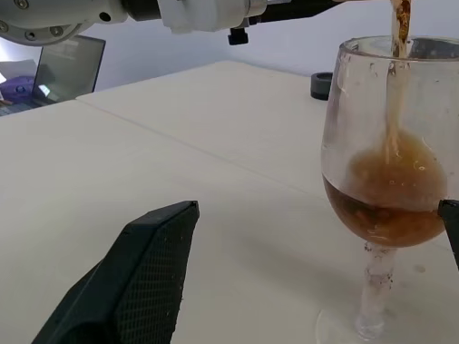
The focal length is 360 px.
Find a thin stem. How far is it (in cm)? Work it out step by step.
Position in the image: (371, 323)
Opposite edges: (363, 290), (388, 293)
Span in the image = sqrt((388 - 363)^2 + (293 - 290)^2) = 25 px
Actual span ≈ 1.5 cm
Depth = focal length * actual span / span in the image = 360 * 1.5 / 25 = 21.6 cm
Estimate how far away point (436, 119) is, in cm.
13.4
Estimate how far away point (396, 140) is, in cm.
13.7
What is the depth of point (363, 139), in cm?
14.3
